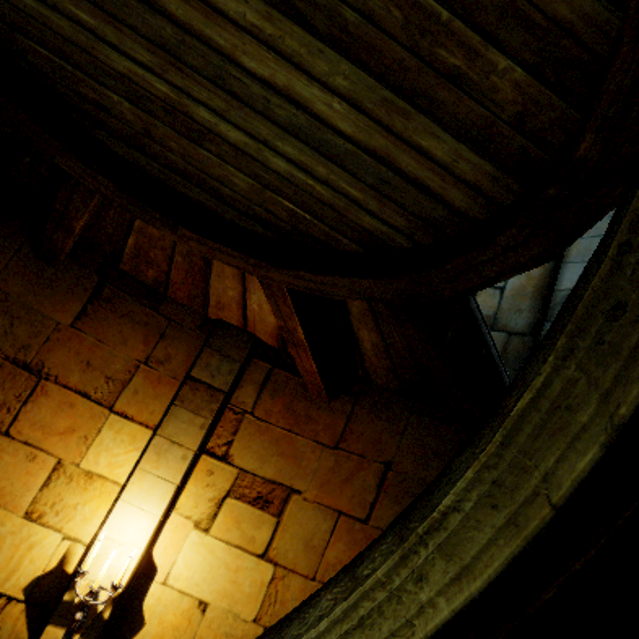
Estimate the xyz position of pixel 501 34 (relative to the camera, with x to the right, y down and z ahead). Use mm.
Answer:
(633, -976, 1842)

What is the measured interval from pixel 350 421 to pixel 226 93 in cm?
394

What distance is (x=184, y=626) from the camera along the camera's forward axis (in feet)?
16.2

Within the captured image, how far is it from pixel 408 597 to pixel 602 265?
1459 millimetres

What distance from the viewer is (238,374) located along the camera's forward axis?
599cm

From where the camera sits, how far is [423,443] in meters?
5.39

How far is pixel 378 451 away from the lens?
550cm

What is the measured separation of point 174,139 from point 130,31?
0.64 metres

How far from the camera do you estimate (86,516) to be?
5274 millimetres

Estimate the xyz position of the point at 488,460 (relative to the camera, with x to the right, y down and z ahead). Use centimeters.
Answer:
(63, 53, 187)

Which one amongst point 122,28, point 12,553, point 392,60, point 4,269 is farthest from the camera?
point 4,269

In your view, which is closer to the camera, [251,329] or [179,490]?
[179,490]

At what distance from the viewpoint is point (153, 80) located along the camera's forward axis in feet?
9.17

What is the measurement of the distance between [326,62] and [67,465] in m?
4.84

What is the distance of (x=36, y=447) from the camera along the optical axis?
534 cm

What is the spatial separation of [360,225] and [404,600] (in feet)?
6.54

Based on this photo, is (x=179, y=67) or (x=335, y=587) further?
(x=179, y=67)

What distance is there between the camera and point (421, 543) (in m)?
1.99

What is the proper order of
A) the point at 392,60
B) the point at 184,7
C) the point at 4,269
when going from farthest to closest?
the point at 4,269 → the point at 184,7 → the point at 392,60

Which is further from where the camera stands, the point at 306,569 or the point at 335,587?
the point at 306,569

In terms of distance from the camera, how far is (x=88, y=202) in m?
3.97

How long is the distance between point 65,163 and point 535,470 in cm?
333

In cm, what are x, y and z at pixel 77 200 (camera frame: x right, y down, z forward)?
(-180, -87, 403)
